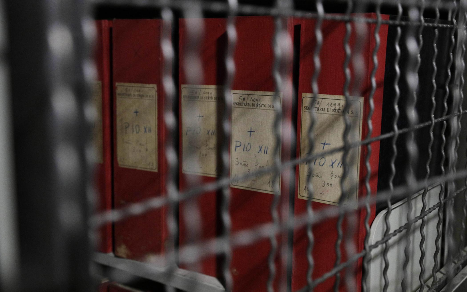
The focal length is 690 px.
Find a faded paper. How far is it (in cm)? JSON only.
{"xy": [328, 142], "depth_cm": 88.9}
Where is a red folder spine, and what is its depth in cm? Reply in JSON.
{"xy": [208, 78], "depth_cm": 96.2}
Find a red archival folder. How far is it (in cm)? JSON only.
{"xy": [138, 135], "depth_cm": 101.2}
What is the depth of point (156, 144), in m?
0.998
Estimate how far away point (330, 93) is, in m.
0.888
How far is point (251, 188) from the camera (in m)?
0.942
